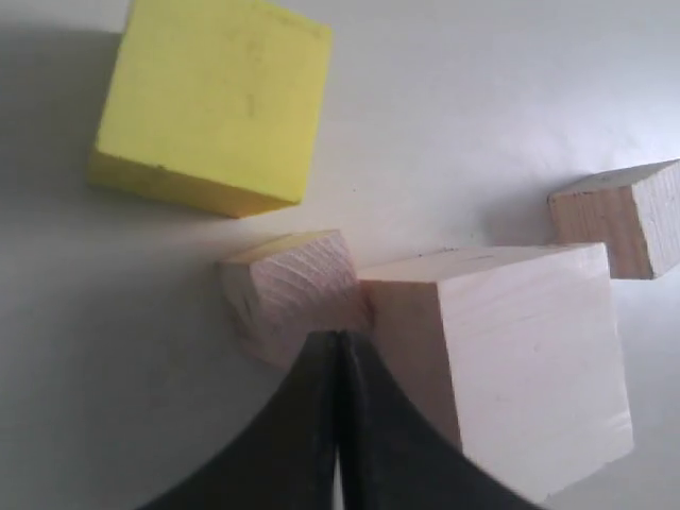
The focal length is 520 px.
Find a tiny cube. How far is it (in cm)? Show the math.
Position in the image: (292, 292)
Edges: (239, 320), (355, 273)
Span in the image = √((355 - 239)² + (320 - 273)²) = 125 px
Real span ≈ 4.6 cm
Depth = focal length × real span / span in the image = 520 × 4.6 / 125 = 19.1 cm
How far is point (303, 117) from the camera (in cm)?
16.0
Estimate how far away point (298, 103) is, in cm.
16.0
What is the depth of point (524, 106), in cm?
29.1
